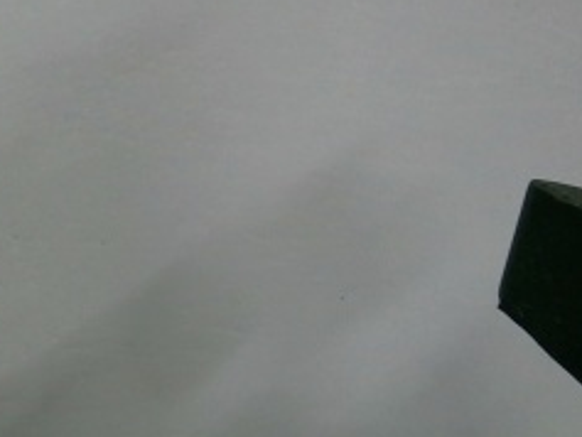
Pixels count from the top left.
Pixel <406, 239> sits 16.0 centimetres from the camera.
From the lens, pixel <69, 200> is about 14.4 centimetres away.
In camera coordinates, pixel <234, 227> has a depth of 15.1 centimetres.
The straight-line distance between pixel <234, 227> and pixel <406, 239> is 5.0 centimetres.
The Euclidean distance from pixel <217, 187> to pixel <394, 290> measures 5.8 centimetres.
The 3D distance between pixel <69, 200> and pixel <190, 25> comes to 6.9 centimetres.
The distance from the camera to pixel <217, 187> comes out to 15.4 centimetres.
